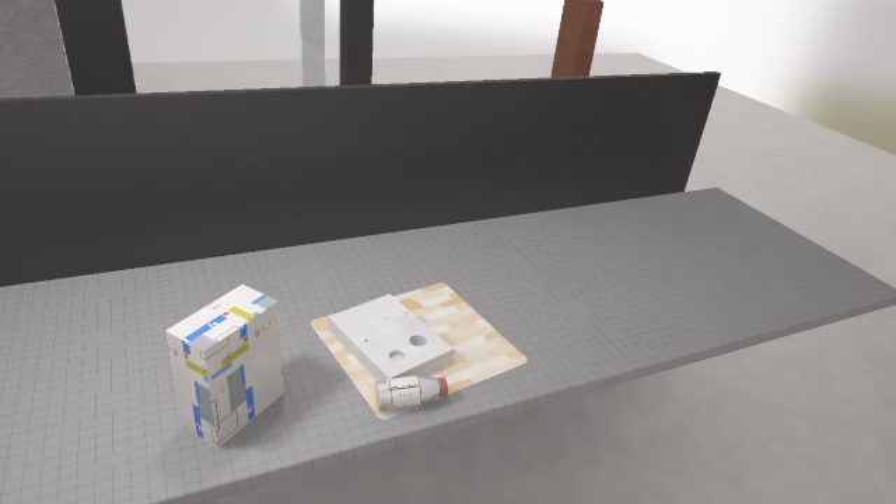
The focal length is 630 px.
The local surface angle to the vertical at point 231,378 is 0°.
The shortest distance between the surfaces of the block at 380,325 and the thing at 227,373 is 13.8 cm.
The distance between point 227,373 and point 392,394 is 24.8 cm.
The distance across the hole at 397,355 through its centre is 2.8 cm.
